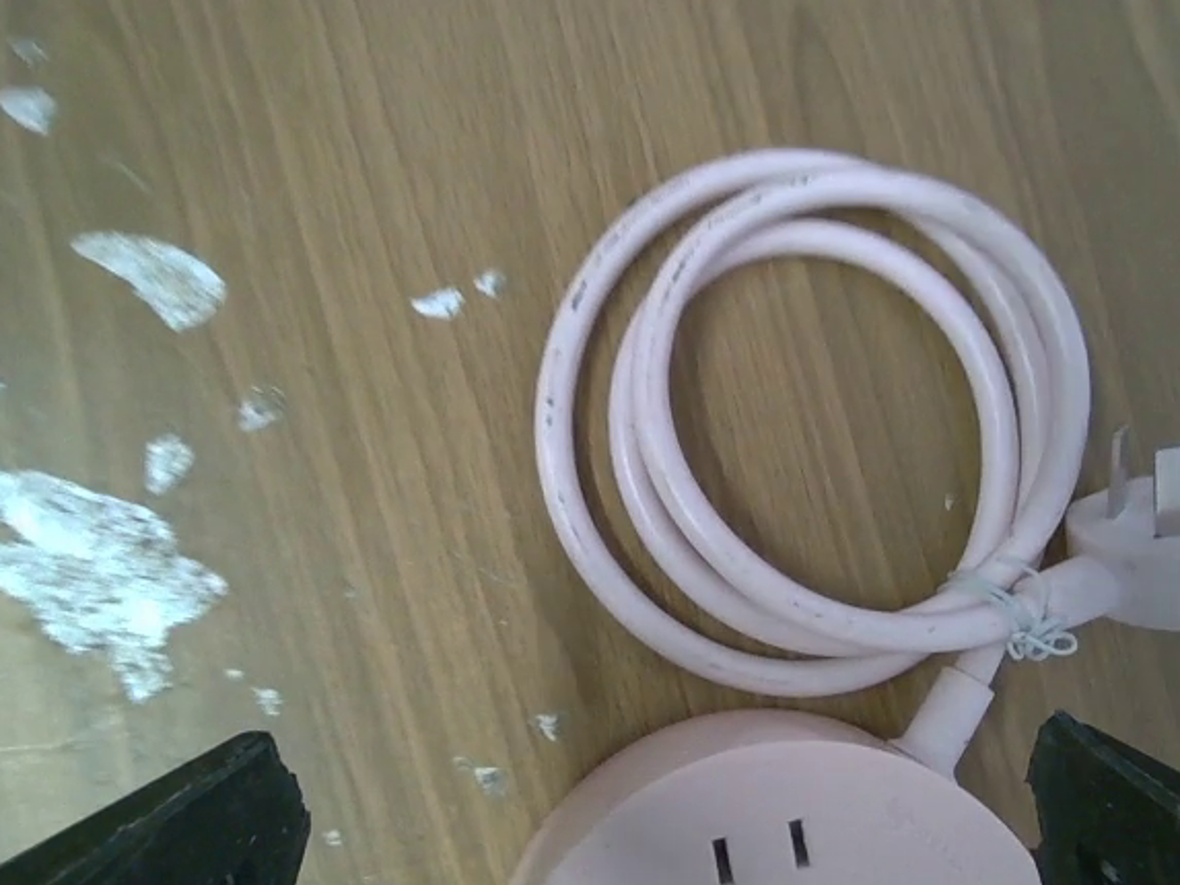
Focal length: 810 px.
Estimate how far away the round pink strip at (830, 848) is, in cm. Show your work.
Real size ≈ 8.4 cm
Edges: (528, 848), (1024, 848)
Size in pixels = 1024 − 528 = 496 px
Depth = focal length × real size / size in pixels = 810 × 8.4 / 496 = 13.7 cm
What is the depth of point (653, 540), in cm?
15.1
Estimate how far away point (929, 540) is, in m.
0.167
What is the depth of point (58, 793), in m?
0.140
